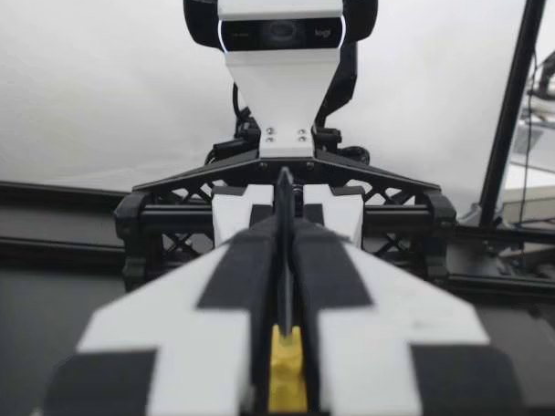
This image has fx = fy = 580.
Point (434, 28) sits 745 mm from the camera.
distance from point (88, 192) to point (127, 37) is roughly 222 mm
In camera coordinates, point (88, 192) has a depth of 809 mm.
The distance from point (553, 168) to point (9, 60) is 944 mm.
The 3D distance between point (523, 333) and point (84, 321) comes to 438 mm.
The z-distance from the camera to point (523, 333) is 594 mm.
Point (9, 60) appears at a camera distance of 799 mm.
